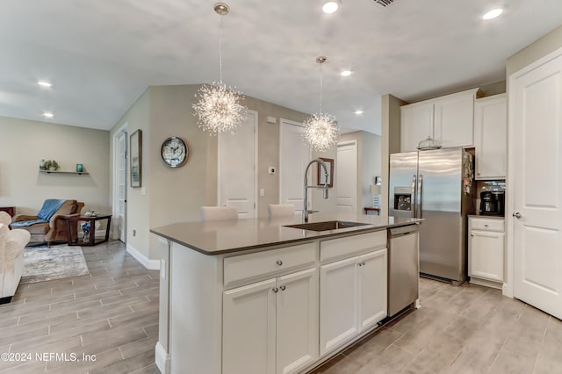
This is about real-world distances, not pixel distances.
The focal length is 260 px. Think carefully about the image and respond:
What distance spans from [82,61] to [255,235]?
3341mm

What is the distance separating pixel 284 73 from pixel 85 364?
11.5ft

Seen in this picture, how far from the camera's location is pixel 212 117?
2.87 m

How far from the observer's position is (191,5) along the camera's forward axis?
7.35 ft

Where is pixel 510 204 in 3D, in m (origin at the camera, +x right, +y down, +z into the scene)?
(2.64, 0.21, 3.04)

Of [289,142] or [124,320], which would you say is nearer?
[124,320]

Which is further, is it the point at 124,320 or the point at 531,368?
the point at 124,320

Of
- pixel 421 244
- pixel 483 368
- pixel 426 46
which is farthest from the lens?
pixel 421 244

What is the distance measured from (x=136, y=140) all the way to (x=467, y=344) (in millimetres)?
4978

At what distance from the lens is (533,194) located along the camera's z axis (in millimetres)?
2773

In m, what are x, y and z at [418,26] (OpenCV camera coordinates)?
(1.32, -1.54, 2.53)

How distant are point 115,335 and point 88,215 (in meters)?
4.54

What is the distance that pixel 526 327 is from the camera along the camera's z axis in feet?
7.67

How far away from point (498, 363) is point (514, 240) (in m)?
1.74

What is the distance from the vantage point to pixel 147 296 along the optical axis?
2949 mm

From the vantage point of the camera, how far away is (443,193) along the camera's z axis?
3568 mm

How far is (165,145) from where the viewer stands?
395 cm

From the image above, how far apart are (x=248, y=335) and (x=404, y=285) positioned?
5.76ft

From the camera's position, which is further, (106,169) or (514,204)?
(106,169)

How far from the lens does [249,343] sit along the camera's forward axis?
1.37m

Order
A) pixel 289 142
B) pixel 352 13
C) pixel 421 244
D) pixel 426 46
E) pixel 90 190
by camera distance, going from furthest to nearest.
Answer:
pixel 90 190 → pixel 289 142 → pixel 421 244 → pixel 426 46 → pixel 352 13

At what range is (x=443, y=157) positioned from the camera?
357cm

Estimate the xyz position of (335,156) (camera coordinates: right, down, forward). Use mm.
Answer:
(1236, -682, 5953)
